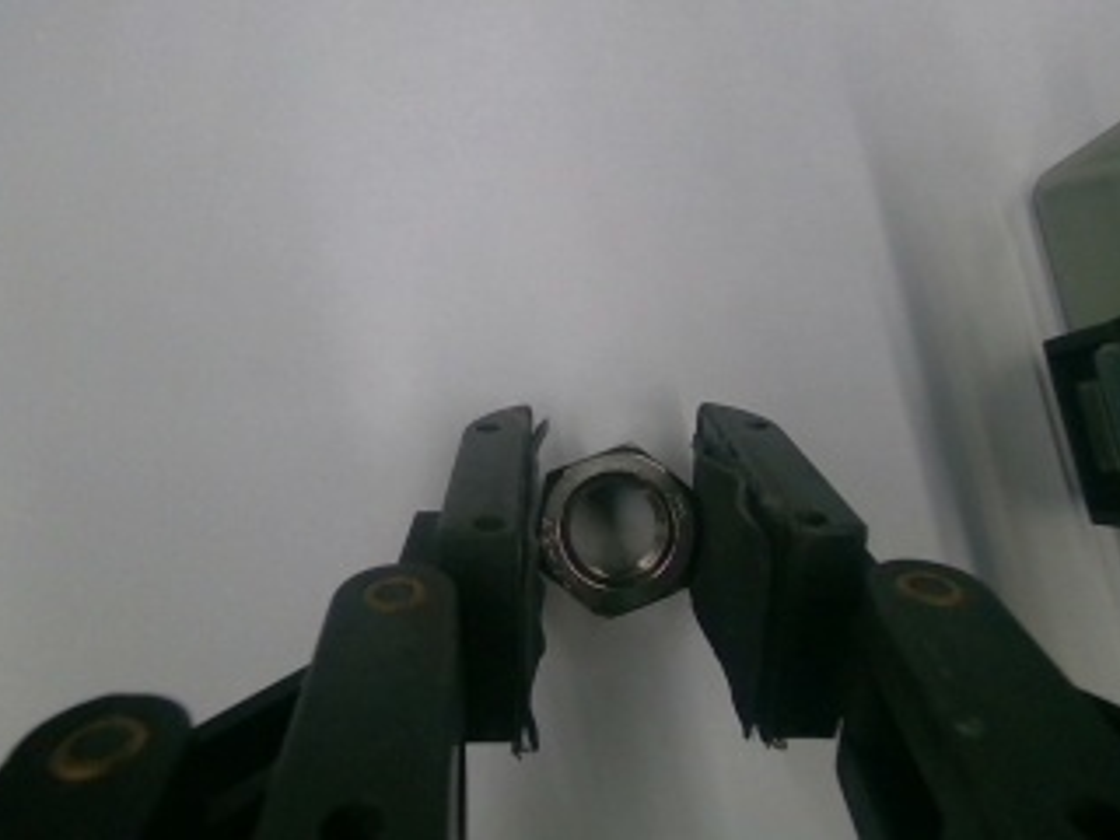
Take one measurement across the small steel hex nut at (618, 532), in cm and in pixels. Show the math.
Actual span ≈ 1.8 cm
Edges: (592, 460), (644, 604)
Apparent span = √((644 - 592)² + (604 - 460)²) = 153 px
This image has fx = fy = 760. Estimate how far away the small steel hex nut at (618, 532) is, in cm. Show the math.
Distance from the camera = focal length × actual span / apparent span = 760 × 1.8 / 153 = 8.9 cm
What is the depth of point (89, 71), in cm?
11.7
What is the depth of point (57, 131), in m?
0.12
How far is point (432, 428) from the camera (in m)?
0.11
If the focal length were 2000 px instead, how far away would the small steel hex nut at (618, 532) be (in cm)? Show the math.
Distance from the camera = focal length × actual span / apparent span = 2000 × 1.8 / 153 = 23.5 cm
